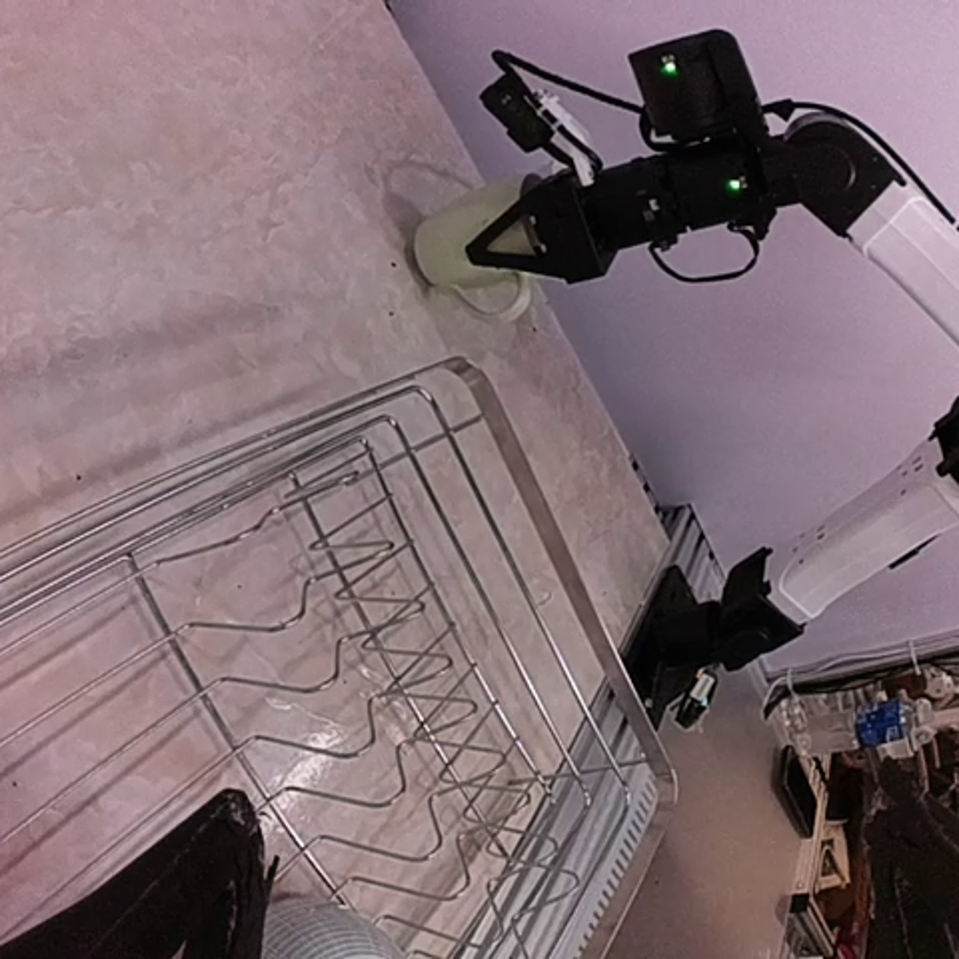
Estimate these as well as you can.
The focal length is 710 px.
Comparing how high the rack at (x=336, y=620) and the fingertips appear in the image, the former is higher.
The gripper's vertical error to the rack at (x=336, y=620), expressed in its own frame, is 15.4 centimetres down.
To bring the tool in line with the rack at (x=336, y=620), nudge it left.
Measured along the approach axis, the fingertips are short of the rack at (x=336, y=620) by 25.0 centimetres.
